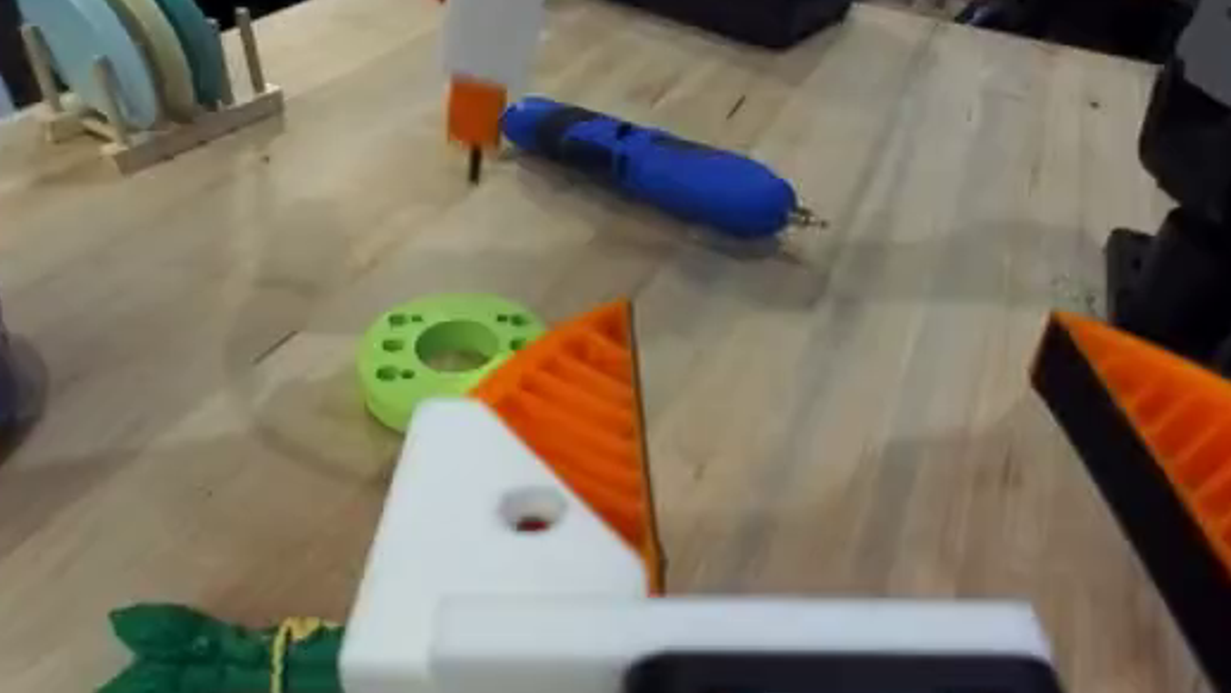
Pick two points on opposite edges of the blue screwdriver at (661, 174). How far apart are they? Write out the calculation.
Real size ≈ 4.4 cm
Endpoints: (652, 203), (674, 135)
Size in pixels = sqrt((674 - 652)^2 + (203 - 135)^2) = 71 px
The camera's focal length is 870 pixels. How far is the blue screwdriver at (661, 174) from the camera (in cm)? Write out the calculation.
Depth = focal length * real size / size in pixels = 870 * 4.4 / 71 = 53.9 cm
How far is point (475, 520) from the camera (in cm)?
13.0
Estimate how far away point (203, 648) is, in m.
0.273
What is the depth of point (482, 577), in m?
0.121
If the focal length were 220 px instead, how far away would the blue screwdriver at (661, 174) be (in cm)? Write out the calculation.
Depth = focal length * real size / size in pixels = 220 * 4.4 / 71 = 13.6 cm
